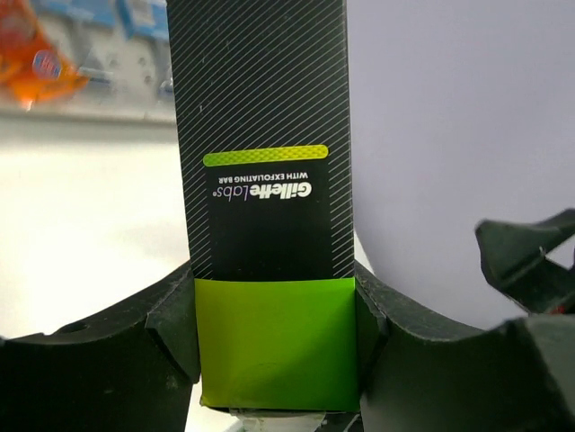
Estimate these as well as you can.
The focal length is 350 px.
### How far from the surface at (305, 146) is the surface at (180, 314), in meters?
About 0.062 m apart.

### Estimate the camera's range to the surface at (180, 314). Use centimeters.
Depth: 10.2 cm.

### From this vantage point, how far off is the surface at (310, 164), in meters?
It's roughly 0.109 m from the lens.

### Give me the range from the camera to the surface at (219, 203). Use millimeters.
The depth is 114 mm.

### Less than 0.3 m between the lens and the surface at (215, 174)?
Yes

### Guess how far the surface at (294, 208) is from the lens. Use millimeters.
Around 111 mm.

